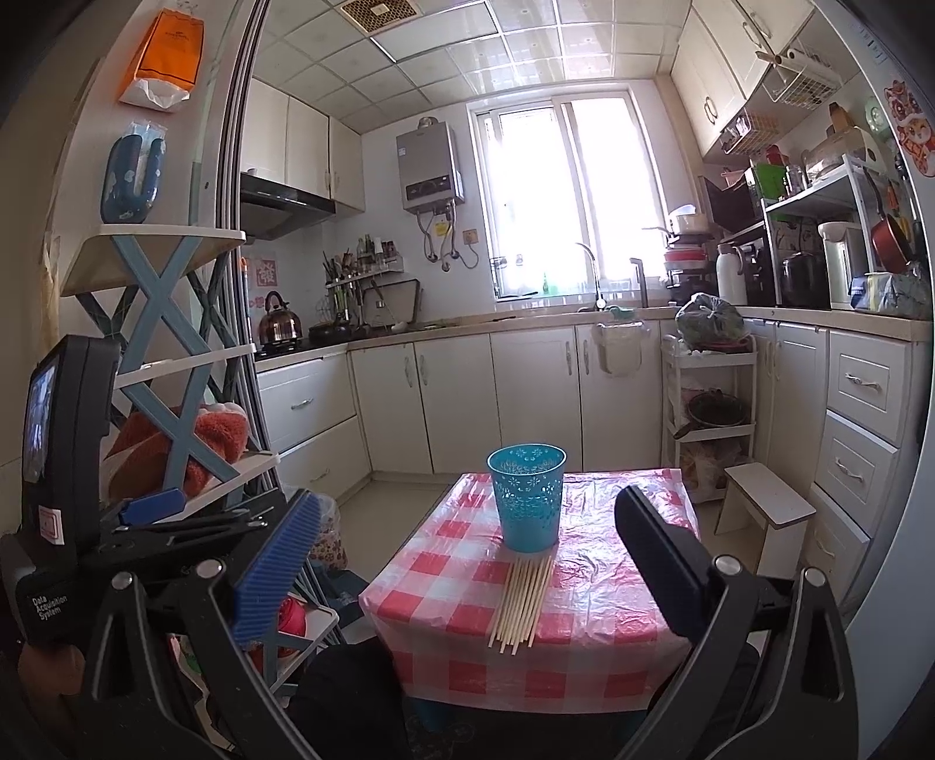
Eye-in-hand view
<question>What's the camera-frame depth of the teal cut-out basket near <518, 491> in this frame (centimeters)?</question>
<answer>Along the camera's viewing axis, the teal cut-out basket near <518, 491> is 53.3 cm out.</answer>
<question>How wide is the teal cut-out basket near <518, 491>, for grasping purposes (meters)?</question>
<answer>In reality, the teal cut-out basket near <518, 491> is 0.110 m wide.</answer>
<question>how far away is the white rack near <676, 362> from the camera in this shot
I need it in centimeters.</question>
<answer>Seen from the camera, the white rack near <676, 362> lies at a depth of 111.6 cm.</answer>
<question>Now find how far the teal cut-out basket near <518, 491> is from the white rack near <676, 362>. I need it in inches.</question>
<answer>The estimated distance from the teal cut-out basket near <518, 491> to the white rack near <676, 362> is 36.2 in.</answer>
